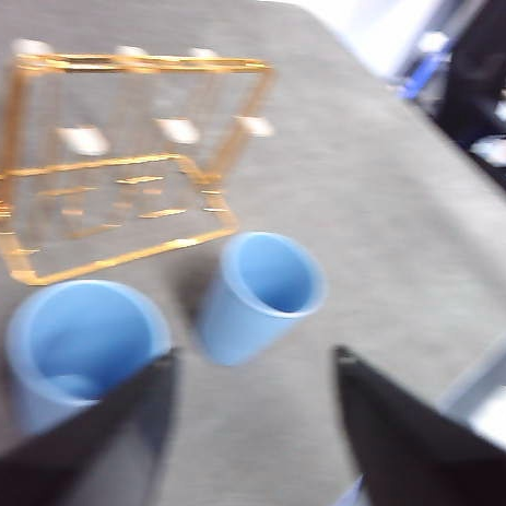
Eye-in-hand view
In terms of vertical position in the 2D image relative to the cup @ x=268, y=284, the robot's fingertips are further down.
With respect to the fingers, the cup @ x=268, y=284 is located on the right.
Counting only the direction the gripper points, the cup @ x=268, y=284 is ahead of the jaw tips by 11.6 in.
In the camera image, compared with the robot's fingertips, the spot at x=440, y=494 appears lower.
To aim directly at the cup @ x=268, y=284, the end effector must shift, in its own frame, down.
